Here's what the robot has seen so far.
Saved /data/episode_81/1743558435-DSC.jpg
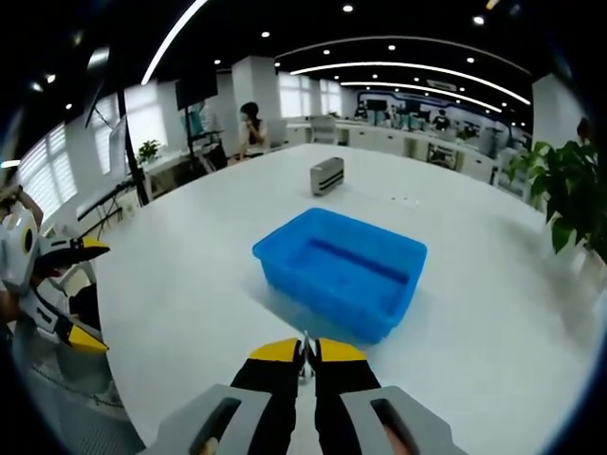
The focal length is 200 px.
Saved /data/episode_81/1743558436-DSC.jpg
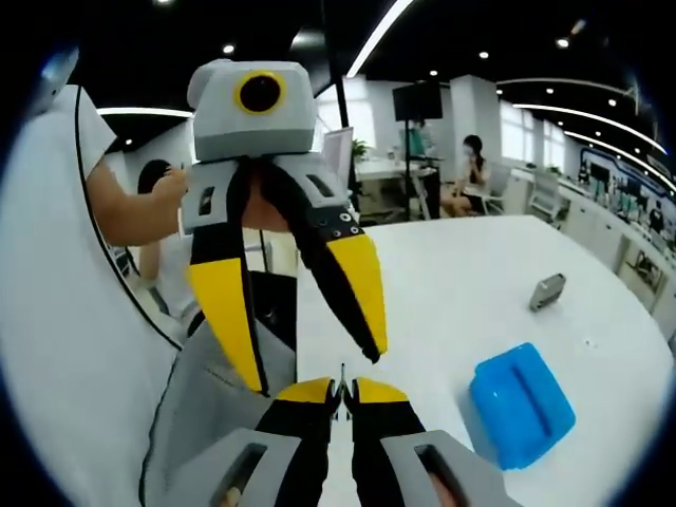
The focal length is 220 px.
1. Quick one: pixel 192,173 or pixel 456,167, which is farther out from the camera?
pixel 456,167
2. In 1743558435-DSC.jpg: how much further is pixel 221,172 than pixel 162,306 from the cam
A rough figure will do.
20 inches
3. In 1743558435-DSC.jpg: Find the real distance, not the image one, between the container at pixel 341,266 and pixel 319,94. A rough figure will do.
272 inches
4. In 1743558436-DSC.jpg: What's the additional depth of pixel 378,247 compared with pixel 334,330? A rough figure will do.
10 inches
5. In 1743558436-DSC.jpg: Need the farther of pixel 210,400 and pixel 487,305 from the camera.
pixel 487,305
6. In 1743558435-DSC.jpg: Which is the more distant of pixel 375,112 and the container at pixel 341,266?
pixel 375,112
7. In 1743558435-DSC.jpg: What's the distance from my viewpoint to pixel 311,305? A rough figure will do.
8 inches
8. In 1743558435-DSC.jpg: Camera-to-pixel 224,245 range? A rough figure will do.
12 inches
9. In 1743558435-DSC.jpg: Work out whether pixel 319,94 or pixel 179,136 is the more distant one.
pixel 319,94
